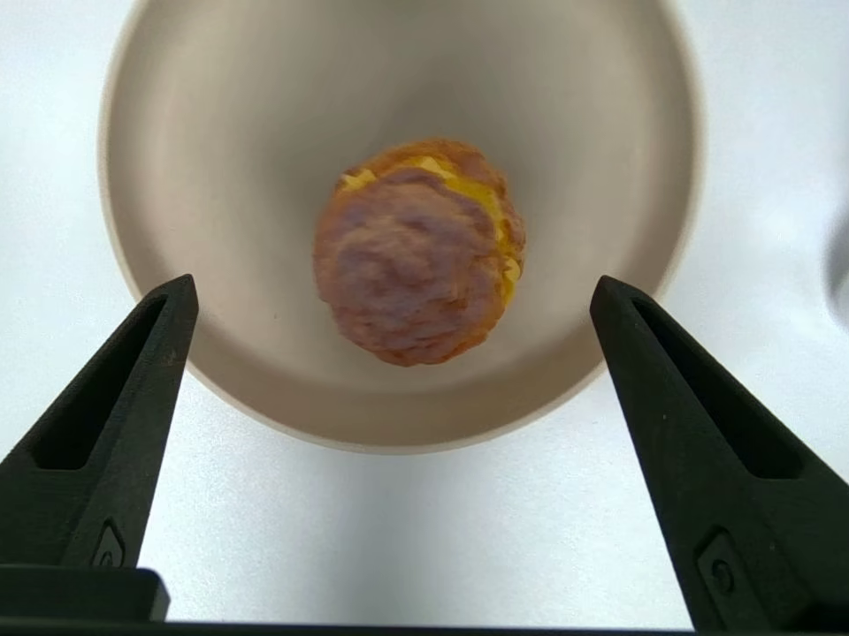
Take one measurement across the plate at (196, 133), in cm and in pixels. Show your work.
True size ~ 21.6 cm
Opposite edges: (110, 226), (684, 226)
Size in pixels = 684 - 110 = 574 px
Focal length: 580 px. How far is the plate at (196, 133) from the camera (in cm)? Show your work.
Depth = focal length * true size / size in pixels = 580 * 21.6 / 574 = 21.8 cm
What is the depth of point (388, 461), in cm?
25.2
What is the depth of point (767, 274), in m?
0.241
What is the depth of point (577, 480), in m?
0.249
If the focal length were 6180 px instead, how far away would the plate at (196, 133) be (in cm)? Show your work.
Depth = focal length * true size / size in pixels = 6180 * 21.6 / 574 = 232.6 cm
